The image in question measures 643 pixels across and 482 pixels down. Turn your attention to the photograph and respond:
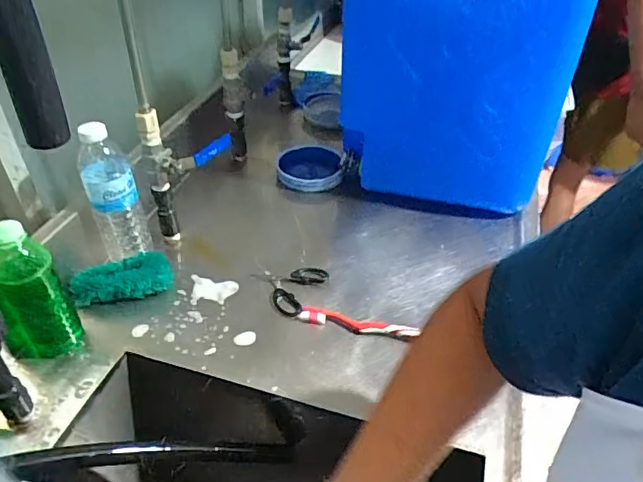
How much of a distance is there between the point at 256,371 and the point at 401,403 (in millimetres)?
242

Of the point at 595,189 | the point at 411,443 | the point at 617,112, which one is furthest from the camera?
the point at 595,189

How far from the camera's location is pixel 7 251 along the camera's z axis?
52.2 cm

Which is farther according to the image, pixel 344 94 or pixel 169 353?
pixel 344 94

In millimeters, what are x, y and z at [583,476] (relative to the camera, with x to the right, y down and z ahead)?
(131, 118, 254)

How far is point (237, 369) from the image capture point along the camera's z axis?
59.0 cm

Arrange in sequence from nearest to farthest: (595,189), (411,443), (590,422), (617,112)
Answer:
(590,422)
(411,443)
(617,112)
(595,189)

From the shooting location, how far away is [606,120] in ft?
4.738

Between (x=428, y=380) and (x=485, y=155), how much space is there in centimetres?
47.4

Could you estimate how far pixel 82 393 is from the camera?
57.8 cm

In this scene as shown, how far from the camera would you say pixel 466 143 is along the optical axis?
0.768 m

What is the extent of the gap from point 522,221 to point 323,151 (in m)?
0.356

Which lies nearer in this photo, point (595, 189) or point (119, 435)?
point (119, 435)

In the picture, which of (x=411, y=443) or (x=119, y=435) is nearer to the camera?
(x=411, y=443)

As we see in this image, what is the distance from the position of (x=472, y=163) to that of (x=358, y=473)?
0.554 m

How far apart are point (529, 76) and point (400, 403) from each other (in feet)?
1.624

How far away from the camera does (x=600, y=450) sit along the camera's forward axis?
0.242m

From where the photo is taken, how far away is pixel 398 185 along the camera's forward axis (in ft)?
2.793

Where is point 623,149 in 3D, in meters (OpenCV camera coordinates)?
(0.914, -0.276, 1.537)

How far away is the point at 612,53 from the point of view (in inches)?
51.61

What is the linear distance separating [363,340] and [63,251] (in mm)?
398

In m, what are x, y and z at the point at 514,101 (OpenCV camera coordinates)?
(0.265, -0.192, 0.701)

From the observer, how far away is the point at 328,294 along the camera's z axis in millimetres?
683
